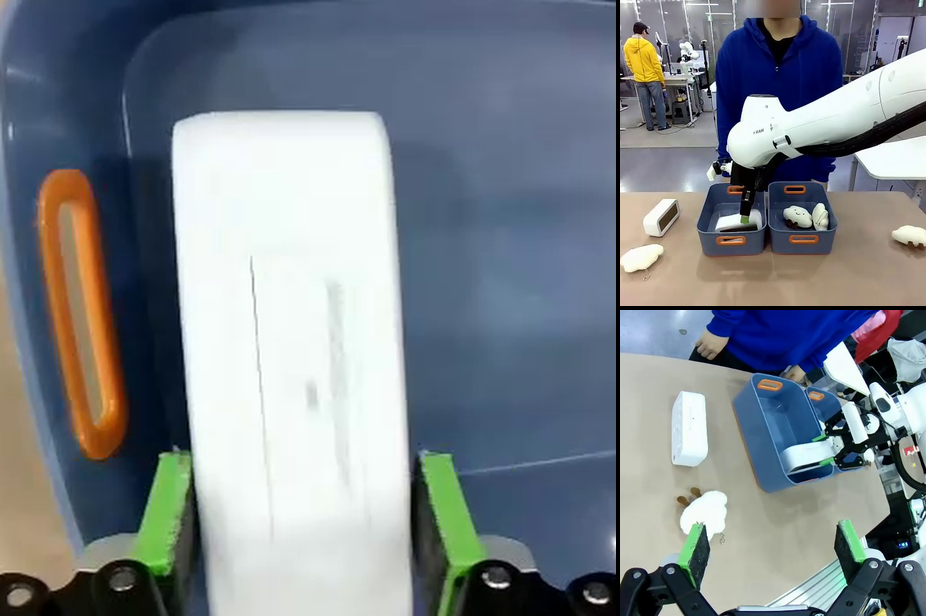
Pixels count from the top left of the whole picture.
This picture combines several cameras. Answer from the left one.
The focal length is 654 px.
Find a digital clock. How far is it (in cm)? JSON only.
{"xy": [292, 368], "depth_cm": 13.1}
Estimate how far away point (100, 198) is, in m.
0.20
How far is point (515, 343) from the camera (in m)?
0.24
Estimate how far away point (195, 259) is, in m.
0.13
